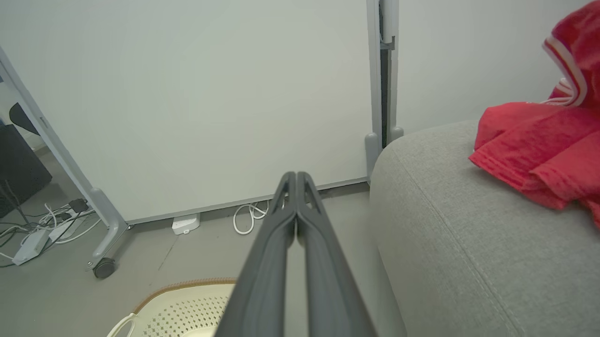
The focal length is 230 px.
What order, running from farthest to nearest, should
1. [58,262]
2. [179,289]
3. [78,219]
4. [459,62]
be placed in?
[78,219], [58,262], [459,62], [179,289]

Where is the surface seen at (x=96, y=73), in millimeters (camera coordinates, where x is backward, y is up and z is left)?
(-590, 248, 536)

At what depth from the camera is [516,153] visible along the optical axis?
240mm

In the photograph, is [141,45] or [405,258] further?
[141,45]

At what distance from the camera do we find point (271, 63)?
23.56 inches

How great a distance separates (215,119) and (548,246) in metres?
0.695

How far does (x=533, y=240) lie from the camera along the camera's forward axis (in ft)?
0.648

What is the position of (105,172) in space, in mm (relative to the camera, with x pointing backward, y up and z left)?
(-737, -18, 630)

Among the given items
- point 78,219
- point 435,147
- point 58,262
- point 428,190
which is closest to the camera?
point 428,190

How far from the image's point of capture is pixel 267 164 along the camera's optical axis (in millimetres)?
749

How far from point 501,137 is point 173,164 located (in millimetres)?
794

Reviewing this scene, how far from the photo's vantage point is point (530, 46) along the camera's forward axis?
0.597 m

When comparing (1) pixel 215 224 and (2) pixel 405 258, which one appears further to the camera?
(1) pixel 215 224

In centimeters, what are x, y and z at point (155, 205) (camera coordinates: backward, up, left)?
(-81.4, -14.0, 50.9)

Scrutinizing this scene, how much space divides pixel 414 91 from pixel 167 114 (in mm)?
716

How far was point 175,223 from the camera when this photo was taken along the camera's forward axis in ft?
2.807

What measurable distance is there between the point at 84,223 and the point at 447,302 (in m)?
1.408

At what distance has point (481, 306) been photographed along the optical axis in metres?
0.191

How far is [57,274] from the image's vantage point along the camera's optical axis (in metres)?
0.777

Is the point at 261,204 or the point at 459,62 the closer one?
the point at 459,62

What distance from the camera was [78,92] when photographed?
61.1 cm

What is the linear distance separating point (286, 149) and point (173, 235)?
0.541 meters

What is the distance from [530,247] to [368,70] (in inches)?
21.31
